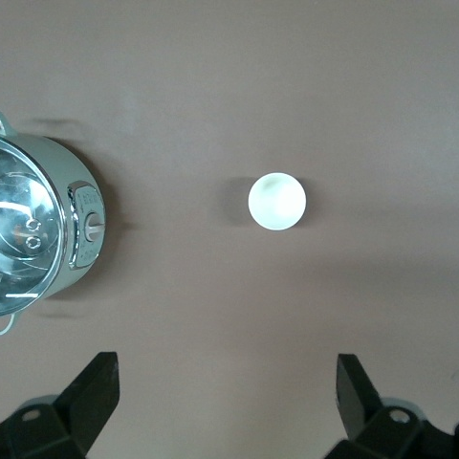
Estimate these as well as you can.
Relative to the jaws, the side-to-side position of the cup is 46 mm right.
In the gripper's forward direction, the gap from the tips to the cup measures 356 mm.
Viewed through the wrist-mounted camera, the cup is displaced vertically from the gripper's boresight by 77 mm up.
